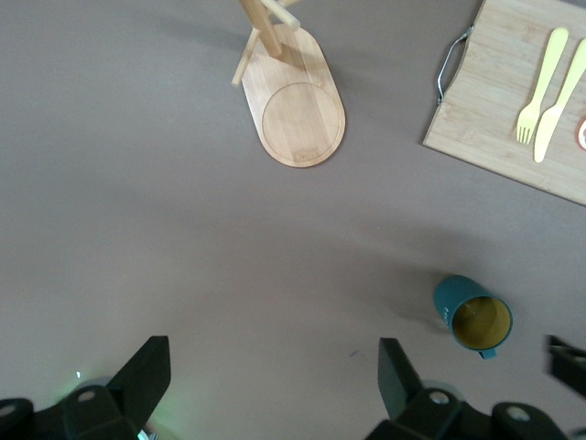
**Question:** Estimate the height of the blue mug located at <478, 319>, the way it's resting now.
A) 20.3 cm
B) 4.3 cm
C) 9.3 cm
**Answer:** C

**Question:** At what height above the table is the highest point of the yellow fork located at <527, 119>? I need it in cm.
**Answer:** 2.4 cm

